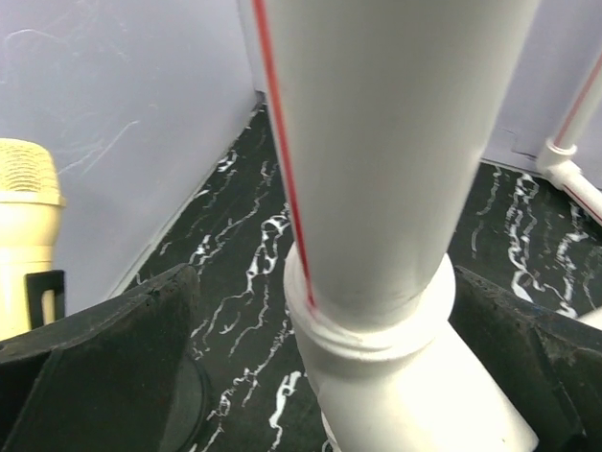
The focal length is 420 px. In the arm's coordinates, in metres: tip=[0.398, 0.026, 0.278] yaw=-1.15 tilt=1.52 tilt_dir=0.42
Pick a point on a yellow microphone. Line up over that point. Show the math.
Yellow microphone: at (5, 202)
Going straight down, the gripper lands at: (325, 426)
Gap right in the picture ≈ -0.151 m
Gap up in the picture ≈ 0.050 m
Picture right, in the arm's axes = (cos(yaw), sin(yaw)) = (cos(-1.15), sin(-1.15)) = (0.408, -0.913)
Picture up, in the arm's axes = (-sin(yaw), cos(yaw)) = (0.913, 0.408)
Move = gap right · picture right + gap up · picture up = -0.151 · (0.408, -0.913) + 0.050 · (0.913, 0.408) = (-0.016, 0.158) m
New position = tip + move = (0.398, 0.026) + (-0.016, 0.158) = (0.382, 0.184) m
Length of the move = √((-0.016)² + 0.158²) = 0.159 m
Already lined up (within 0.02 m)? 0.159 ≥ 0.02, so no
